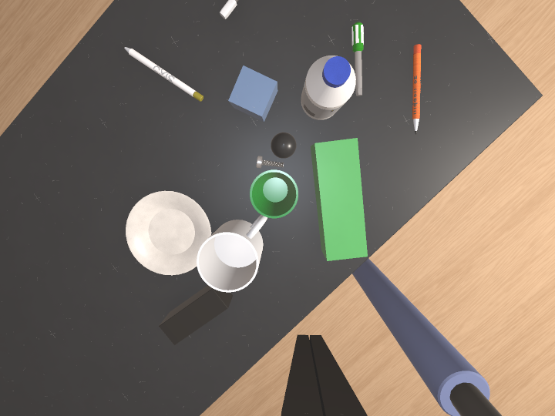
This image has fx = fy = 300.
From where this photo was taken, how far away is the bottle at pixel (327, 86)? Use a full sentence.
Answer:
Relative to the camera, the bottle at pixel (327, 86) sits at a depth of 35.3 cm.
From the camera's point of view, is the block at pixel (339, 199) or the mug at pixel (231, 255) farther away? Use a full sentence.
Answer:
In this photo, of the mug at pixel (231, 255) and the block at pixel (339, 199), the more distant one is the mug.
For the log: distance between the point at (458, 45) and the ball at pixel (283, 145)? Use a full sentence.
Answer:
Measured point to point, the point at (458, 45) and the ball at pixel (283, 145) are 31.2 cm apart.
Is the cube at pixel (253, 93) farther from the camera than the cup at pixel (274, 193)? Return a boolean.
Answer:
False
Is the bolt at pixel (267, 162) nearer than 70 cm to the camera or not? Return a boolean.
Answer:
True
